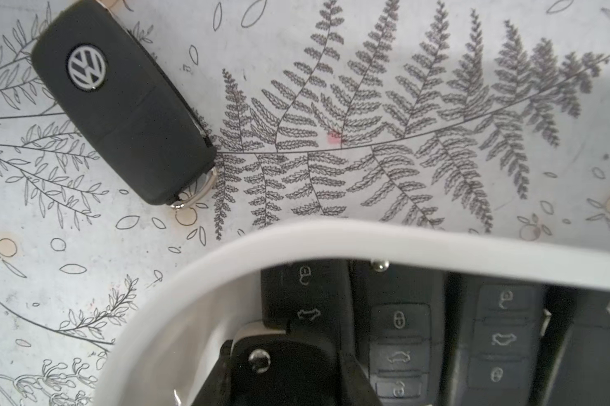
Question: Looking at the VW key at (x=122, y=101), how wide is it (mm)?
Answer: ~34 mm

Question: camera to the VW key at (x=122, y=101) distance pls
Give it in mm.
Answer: ~92 mm

